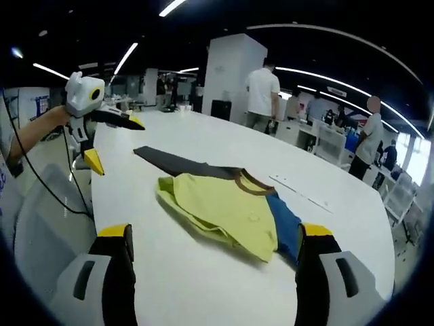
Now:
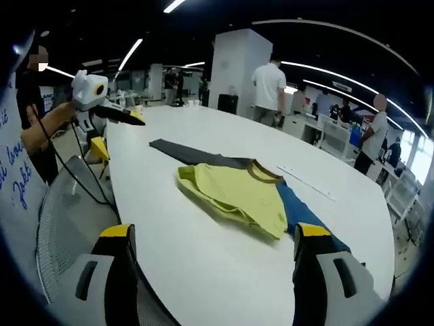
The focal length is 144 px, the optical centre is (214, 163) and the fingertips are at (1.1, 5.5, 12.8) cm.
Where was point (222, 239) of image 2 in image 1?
[203, 261]
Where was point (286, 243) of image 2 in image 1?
[276, 265]
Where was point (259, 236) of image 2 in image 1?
[245, 257]
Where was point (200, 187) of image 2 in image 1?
[179, 201]
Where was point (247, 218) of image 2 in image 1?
[230, 238]
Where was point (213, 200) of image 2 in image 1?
[193, 216]
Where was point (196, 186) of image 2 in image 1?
[175, 199]
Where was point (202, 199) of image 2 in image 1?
[180, 214]
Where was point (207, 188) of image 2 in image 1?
[187, 202]
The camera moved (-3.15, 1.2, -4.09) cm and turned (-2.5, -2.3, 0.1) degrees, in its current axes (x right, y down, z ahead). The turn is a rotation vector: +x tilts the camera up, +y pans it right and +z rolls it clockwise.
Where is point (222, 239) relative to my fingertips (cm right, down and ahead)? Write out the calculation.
Match in image 1: (203, 261)
Lens distortion: too large to triangulate
Depth ≈ 26.8 cm
Right of the camera ≈ 1.6 cm
Down from the camera ≈ 15.7 cm
Offset = (right, down, depth) - fingertips = (1.6, 15.7, 26.8) - (1.1, 5.5, 12.8) = (0.5, 10.2, 14.0) cm
Would closing now pinch that exact spot? no
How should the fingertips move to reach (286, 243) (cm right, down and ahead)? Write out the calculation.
Match in image 1: (276, 265)
Lens distortion: too large to triangulate
Depth ≈ 25.5 cm
Right of the camera ≈ 16.1 cm
Down from the camera ≈ 17.9 cm
Offset = (right, down, depth) - fingertips = (16.1, 17.9, 25.5) - (1.1, 5.5, 12.8) = (15.0, 12.4, 12.7) cm
Would closing now pinch that exact spot? no
